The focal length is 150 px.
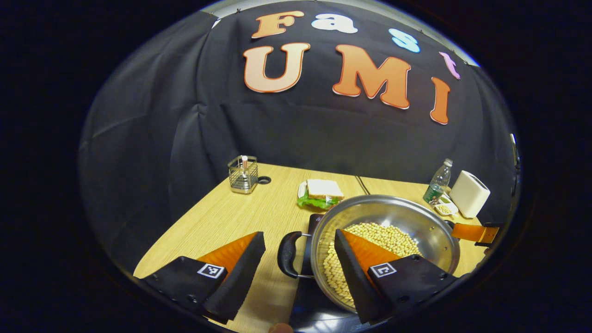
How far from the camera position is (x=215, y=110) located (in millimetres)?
626

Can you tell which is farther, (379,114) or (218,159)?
(218,159)

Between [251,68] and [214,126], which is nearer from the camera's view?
[251,68]

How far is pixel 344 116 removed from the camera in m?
0.539

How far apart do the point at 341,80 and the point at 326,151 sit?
359mm

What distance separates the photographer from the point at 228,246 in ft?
0.328

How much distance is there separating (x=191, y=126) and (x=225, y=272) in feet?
2.568

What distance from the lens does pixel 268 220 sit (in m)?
0.380

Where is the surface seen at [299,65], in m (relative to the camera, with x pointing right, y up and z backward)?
(0.018, 0.495, -0.485)

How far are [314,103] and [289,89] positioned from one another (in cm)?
12.7

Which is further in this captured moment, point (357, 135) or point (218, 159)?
point (218, 159)

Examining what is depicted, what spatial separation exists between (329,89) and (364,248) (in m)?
0.599

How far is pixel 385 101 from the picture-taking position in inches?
18.69

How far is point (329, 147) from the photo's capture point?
0.618m

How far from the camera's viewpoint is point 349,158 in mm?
626

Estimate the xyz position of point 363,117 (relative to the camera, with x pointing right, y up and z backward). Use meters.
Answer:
(0.277, 0.235, -0.525)

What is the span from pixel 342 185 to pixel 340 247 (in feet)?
1.530

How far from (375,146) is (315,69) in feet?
1.495

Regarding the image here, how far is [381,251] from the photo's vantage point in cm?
8.7

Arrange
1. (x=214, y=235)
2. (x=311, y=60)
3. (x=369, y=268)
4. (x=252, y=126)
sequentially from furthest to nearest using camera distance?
(x=252, y=126) → (x=311, y=60) → (x=214, y=235) → (x=369, y=268)

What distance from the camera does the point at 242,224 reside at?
355 mm

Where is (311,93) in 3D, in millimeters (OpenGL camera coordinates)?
(64, 345, -523)

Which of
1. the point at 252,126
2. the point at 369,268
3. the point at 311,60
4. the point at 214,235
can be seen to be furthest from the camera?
the point at 252,126
